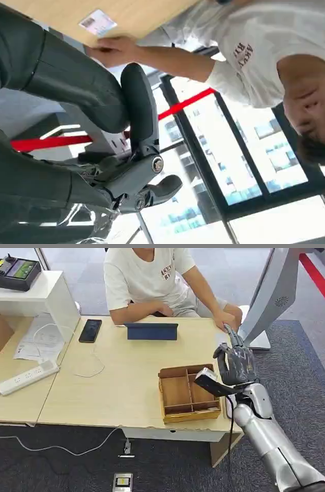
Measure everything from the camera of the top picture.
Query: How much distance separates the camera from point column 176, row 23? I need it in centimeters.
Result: 88.5
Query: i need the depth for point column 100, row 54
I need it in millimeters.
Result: 561
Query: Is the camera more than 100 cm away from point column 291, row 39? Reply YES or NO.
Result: NO
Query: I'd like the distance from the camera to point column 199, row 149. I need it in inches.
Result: 133.8
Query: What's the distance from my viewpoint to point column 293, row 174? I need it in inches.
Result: 117.5
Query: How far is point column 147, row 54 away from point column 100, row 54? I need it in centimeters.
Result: 13.5
